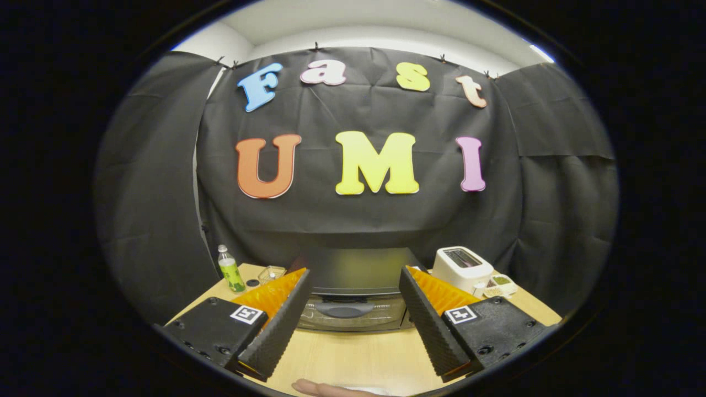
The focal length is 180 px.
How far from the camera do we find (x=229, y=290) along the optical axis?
42.5cm

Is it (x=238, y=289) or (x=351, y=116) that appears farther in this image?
(x=351, y=116)

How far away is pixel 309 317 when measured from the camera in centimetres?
30.2

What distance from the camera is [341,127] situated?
27.39 inches

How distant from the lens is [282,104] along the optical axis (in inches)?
26.40

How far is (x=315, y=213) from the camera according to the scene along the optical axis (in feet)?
2.24

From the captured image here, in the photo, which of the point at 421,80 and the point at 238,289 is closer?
the point at 238,289

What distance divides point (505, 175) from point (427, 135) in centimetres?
54.1

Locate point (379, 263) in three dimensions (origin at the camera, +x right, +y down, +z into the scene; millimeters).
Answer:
(53, 180, 415)

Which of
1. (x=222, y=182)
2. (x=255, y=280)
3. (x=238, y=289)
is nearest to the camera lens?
(x=238, y=289)

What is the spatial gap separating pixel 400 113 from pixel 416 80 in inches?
11.87

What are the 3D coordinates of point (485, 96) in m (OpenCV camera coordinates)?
(0.798, -0.750, 0.682)

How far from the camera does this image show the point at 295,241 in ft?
2.22

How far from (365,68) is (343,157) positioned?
0.62m

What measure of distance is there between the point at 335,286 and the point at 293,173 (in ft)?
1.75

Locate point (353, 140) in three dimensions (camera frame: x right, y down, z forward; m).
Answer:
(-0.020, -0.284, 0.696)

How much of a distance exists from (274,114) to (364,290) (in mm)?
861

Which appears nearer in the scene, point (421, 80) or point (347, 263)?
point (347, 263)

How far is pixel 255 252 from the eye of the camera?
67.0cm

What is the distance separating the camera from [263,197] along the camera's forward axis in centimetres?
66.7

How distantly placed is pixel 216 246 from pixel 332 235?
0.65 m

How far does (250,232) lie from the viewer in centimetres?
66.4

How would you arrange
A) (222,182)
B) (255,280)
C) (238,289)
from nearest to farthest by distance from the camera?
(238,289) < (255,280) < (222,182)
